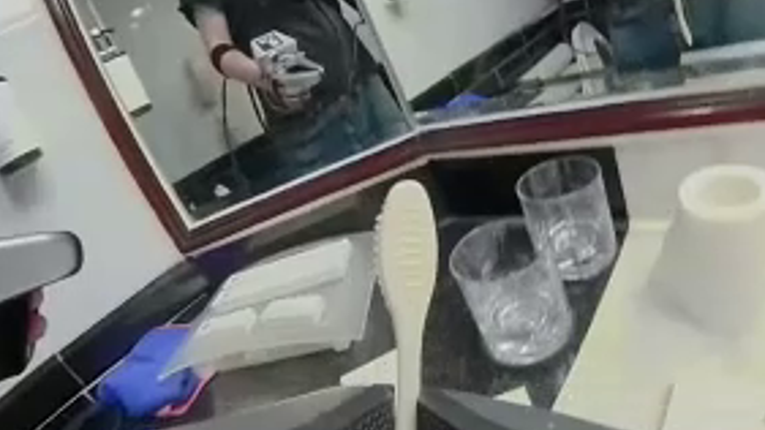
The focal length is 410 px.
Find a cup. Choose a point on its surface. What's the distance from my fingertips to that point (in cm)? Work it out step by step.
Where the fingertips would meet: pixel (384, 364), depth ≈ 10.7 cm
Cup: pixel (510, 289), depth ≈ 27.2 cm
Ahead = object depth - fingertip depth = 27.2 - 10.7 = 16.5 cm
Right of the fingertips ≈ 7.6 cm
Down from the fingertips ≈ 2.8 cm
Total distance = sqrt(ahead^2 + right^2 + down^2) = sqrt(16.5^2 + 7.6^2 + 2.8^2) = 18.4 cm
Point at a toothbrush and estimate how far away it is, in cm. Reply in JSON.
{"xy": [409, 259], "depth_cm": 11.1}
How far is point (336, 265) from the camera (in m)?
0.46
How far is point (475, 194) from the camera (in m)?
0.50
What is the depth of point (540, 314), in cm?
28.6
